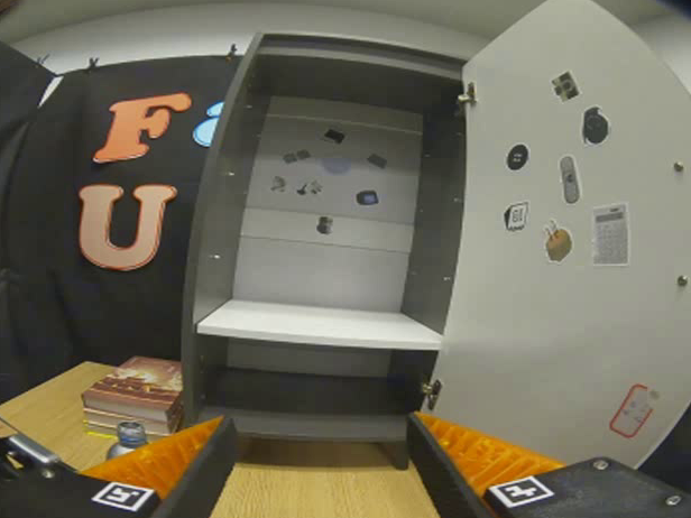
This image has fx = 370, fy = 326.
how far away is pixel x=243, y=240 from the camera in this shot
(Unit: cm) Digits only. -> 28.8
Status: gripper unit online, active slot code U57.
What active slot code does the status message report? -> The active slot code reported is U57.
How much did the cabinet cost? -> The photo doesn't show a price, so I can't tell what the cabinet cost.
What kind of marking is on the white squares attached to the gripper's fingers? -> Black-and-white fiducial marker patterns
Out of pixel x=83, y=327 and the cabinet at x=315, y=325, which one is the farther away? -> pixel x=83, y=327
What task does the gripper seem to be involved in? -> It seems to be working at an open, empty cabinet, perhaps to put something inside or close its door.
